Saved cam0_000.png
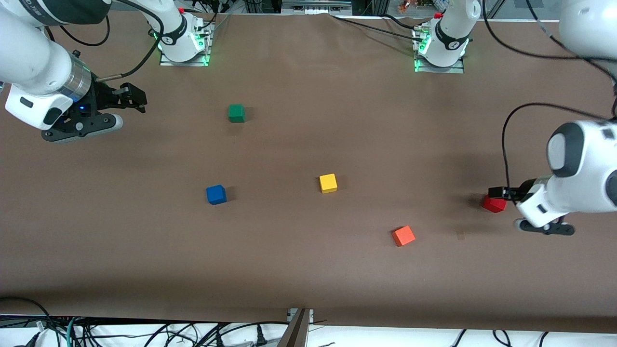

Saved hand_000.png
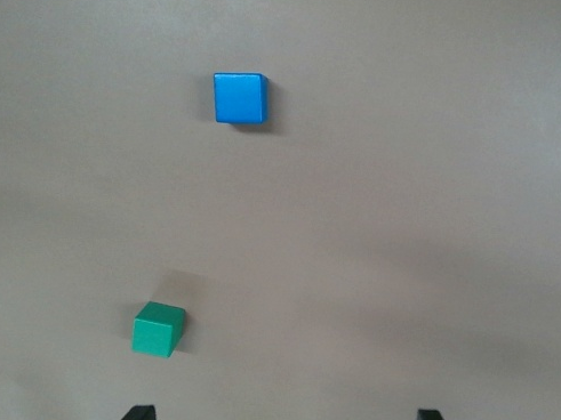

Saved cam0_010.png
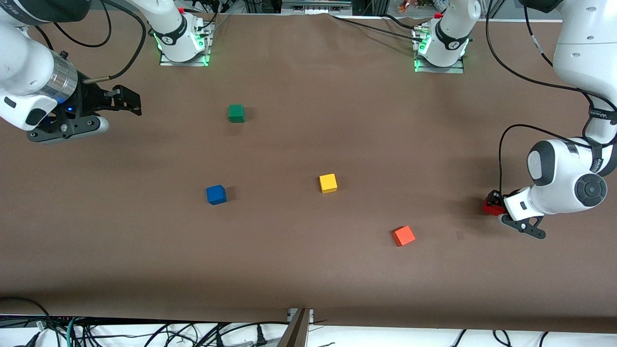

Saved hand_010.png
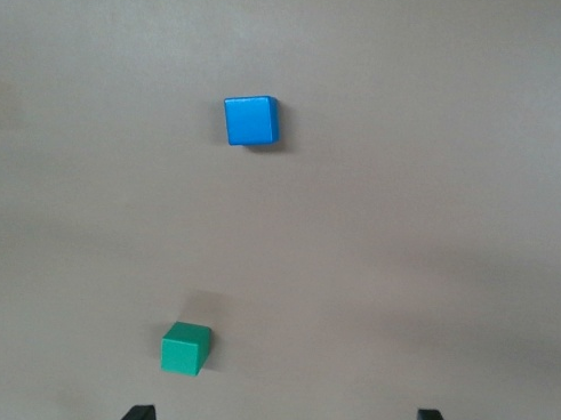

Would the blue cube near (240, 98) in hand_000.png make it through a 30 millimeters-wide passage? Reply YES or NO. NO
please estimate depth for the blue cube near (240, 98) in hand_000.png I'd estimate 462 millimeters.
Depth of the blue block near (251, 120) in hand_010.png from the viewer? It's about 477 millimeters away.
